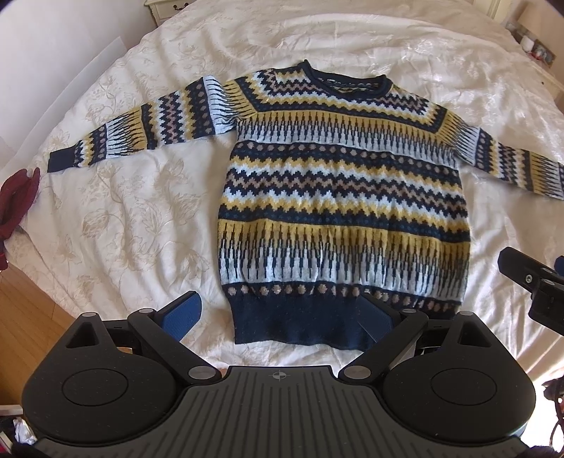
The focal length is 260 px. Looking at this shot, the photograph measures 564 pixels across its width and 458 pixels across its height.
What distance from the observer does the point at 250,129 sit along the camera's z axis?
1.323 feet

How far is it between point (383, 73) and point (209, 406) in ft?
2.051

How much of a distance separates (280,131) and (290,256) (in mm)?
210

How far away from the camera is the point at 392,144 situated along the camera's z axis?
0.392 metres

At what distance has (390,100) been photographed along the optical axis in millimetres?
431

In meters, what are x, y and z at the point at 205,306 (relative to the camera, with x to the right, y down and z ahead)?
(-0.097, 0.090, 0.324)

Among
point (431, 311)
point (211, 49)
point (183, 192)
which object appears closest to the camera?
point (431, 311)

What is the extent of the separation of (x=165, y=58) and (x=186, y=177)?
384 millimetres

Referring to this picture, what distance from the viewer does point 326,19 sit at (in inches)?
22.34

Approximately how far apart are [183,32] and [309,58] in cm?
41.3

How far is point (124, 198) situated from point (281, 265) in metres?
0.261

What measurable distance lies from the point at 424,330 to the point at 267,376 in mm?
61

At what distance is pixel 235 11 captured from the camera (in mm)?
613

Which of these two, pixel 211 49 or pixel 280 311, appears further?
pixel 211 49

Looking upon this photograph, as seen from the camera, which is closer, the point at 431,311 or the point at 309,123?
the point at 431,311

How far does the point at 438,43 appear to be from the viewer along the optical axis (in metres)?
0.549

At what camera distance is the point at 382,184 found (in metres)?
0.355

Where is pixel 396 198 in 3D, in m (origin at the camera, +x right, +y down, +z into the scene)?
(0.162, -0.053, 0.345)

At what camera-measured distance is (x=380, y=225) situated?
13.41 inches

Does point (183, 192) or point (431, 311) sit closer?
point (431, 311)

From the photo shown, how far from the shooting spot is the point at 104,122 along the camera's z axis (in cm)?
41.7

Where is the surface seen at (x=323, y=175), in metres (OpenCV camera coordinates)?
(0.060, -0.087, 0.368)

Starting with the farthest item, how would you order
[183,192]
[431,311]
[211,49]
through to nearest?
[211,49] > [183,192] > [431,311]
